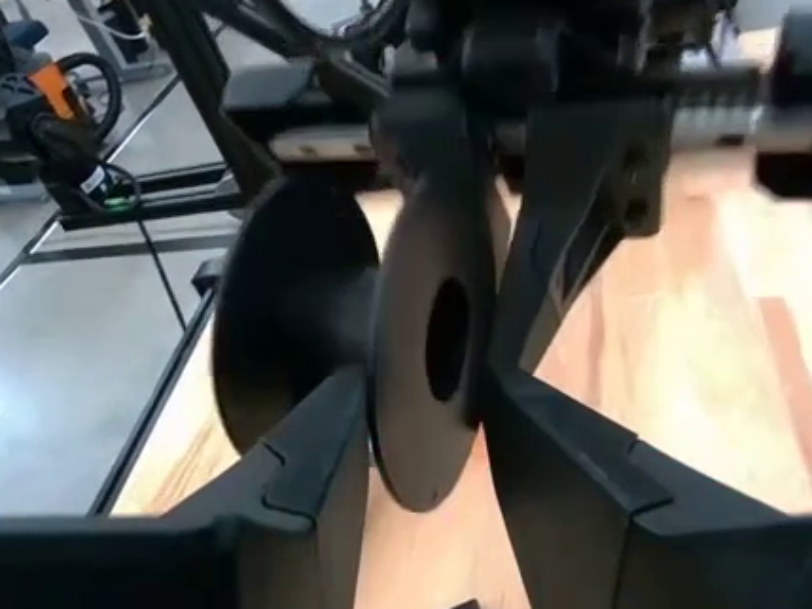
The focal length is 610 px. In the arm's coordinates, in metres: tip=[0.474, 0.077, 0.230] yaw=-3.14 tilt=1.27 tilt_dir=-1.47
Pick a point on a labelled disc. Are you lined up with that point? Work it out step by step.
Labelled disc: at (434, 301)
Spot straight below the gripper: (421, 393)
Error right in the picture ≈ 0.005 m
Error up in the picture ≈ 0.021 m
Picture right, in the arm's axes = (cos(yaw), sin(yaw)) = (cos(-3.14), sin(-3.14)) = (-1.000, -0.002)
Picture up, in the arm's axes = (-sin(yaw), cos(yaw)) = (0.002, -1.000)
Move = error right × picture right + error up × picture up = 0.005 × (-1.000, -0.002) + 0.021 × (0.002, -1.000) = (-0.005, -0.021) m
Target = tip + move = (0.474, 0.077) + (-0.005, -0.021) = (0.469, 0.056) m
Length of the move = √((-0.005)² + (-0.021)²) = 0.022 m
Lined up (within 0.02 m)? 0.022 ≥ 0.02, so no
